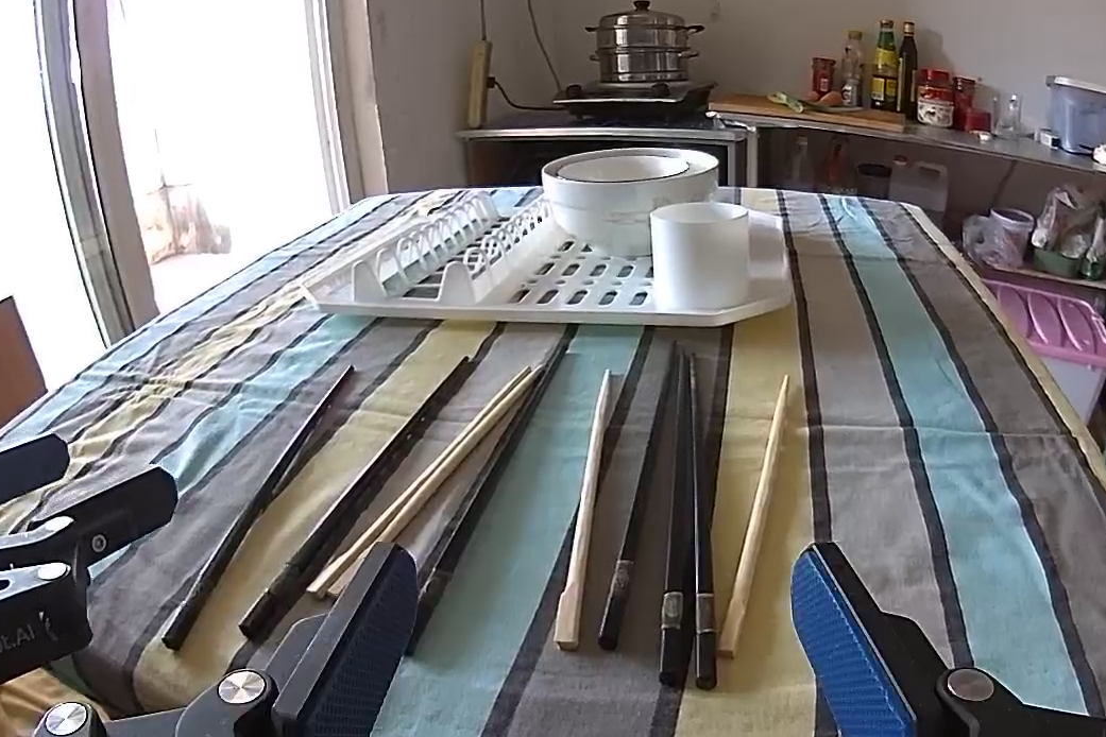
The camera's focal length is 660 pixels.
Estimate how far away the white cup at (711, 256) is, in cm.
44.0
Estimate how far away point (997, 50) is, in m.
1.326
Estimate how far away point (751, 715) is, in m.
0.187
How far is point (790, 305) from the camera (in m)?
0.467
